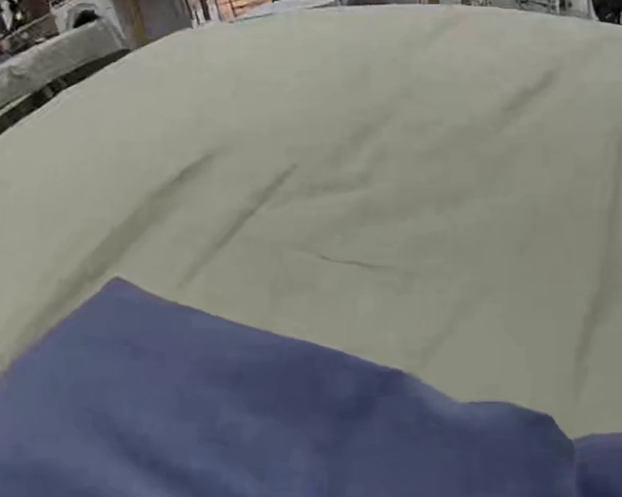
camera-to-point at 357,215 distance: 11 in
the point at 569,367 vs the point at 75,401 closest: the point at 569,367
depth of the point at 619,64: 19 in
distance camera to the point at 160,324: 9 in
farther from lens, the point at 595,202 or the point at 237,105: the point at 237,105
distance the point at 619,64 to the point at 75,401: 26 in
